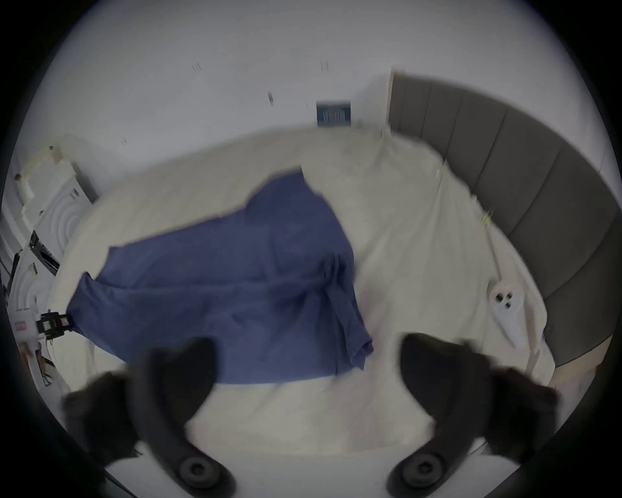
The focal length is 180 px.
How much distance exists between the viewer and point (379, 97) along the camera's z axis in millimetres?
694

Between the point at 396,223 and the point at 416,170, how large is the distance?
218 millimetres

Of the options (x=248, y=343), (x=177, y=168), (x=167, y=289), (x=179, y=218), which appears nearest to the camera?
(x=248, y=343)

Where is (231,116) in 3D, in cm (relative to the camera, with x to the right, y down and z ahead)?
(-40.5, -67.3, 71.5)

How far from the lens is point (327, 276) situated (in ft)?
0.805

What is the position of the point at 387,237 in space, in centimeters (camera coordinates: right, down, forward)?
(12.4, -2.0, 28.5)

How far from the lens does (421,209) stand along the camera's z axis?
1.019 ft

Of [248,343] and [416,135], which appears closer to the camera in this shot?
[248,343]

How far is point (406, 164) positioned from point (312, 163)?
25.1 centimetres

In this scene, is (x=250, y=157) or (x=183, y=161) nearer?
(x=250, y=157)

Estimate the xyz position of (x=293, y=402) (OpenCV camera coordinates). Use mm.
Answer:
(-21, 182, 170)

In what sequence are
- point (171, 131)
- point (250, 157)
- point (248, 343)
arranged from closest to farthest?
point (248, 343), point (250, 157), point (171, 131)

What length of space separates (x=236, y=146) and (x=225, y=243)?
0.512m

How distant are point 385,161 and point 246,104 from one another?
74.6 centimetres

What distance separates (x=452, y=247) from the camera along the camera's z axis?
0.259 metres

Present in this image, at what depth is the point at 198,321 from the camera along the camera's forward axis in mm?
232

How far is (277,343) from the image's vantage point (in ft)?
0.696

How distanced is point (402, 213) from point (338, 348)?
0.842ft

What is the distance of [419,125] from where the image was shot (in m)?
0.494

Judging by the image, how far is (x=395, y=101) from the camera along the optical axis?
595 millimetres

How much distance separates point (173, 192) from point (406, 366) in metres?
0.660

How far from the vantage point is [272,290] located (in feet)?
0.825

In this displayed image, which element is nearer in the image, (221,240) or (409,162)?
(221,240)
